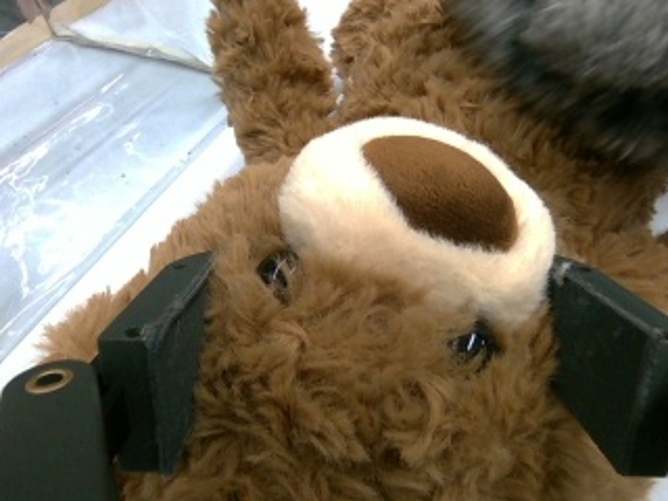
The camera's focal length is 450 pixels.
Looking at this photo, is the spot at (x=664, y=403) or the spot at (x=510, y=109) farther from where the picture was taken? -> The spot at (x=510, y=109)
Tell me which of the spot at (x=412, y=24) and the spot at (x=19, y=451) sits nearer to the lens. -> The spot at (x=19, y=451)
Could you estimate how far the spot at (x=270, y=318) is from the camera? Roughly is fine. -> 9 centimeters
What distance is the spot at (x=579, y=447) from the camera at? Roughly is fine. -> 9 centimeters
